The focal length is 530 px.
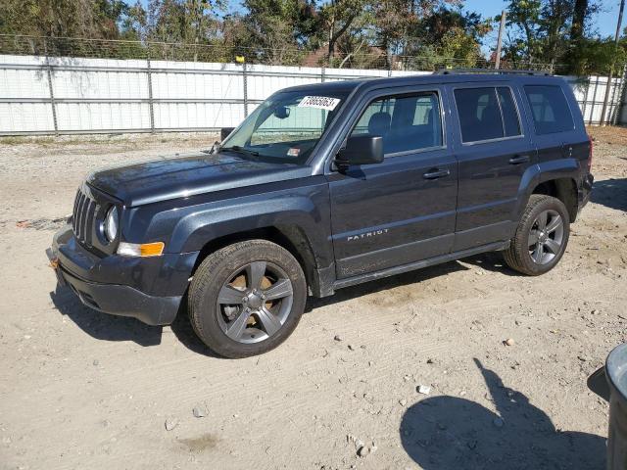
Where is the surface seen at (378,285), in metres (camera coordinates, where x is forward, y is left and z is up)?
(5.14, -0.63, -0.49)

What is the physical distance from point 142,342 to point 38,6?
22.5 meters

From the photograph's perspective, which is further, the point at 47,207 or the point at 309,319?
the point at 47,207

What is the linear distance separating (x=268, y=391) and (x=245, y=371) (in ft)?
0.95

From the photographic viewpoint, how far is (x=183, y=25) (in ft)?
85.0

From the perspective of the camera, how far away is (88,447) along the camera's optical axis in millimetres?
2875

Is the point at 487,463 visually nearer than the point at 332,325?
Yes

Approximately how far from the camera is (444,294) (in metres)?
4.95

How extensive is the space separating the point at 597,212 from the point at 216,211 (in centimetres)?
684

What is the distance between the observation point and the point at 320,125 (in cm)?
409

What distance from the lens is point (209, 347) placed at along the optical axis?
3.63 meters

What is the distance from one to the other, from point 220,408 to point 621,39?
29.4 meters

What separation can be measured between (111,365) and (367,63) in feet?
83.7

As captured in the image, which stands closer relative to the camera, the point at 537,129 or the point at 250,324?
the point at 250,324

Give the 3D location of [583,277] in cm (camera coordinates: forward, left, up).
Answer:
(539, -275, -43)

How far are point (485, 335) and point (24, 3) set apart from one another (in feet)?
79.7

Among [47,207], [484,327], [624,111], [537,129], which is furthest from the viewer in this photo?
[624,111]

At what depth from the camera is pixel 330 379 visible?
3549 millimetres

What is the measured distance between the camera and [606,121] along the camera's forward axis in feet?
82.4

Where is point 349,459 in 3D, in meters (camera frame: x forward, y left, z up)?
(2.80, -0.19, -1.19)

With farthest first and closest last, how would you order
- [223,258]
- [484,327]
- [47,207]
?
[47,207] → [484,327] → [223,258]

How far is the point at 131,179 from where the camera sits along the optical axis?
368cm

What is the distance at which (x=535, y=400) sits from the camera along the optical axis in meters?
3.31
